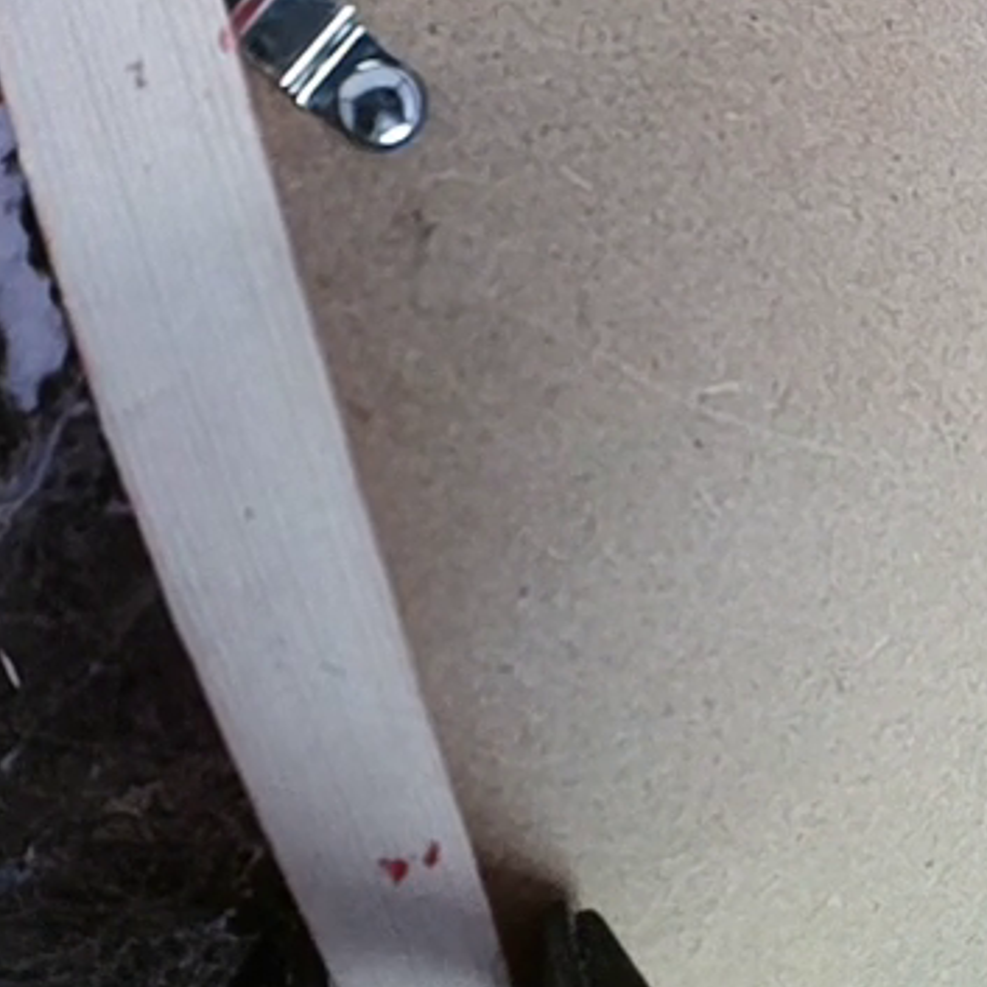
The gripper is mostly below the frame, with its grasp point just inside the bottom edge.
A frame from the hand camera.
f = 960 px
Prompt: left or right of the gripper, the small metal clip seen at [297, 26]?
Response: Left

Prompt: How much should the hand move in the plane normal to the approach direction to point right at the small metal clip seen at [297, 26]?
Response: Left by 1.1 cm, then up by 8.9 cm

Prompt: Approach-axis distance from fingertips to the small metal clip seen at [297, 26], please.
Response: 1.2 cm

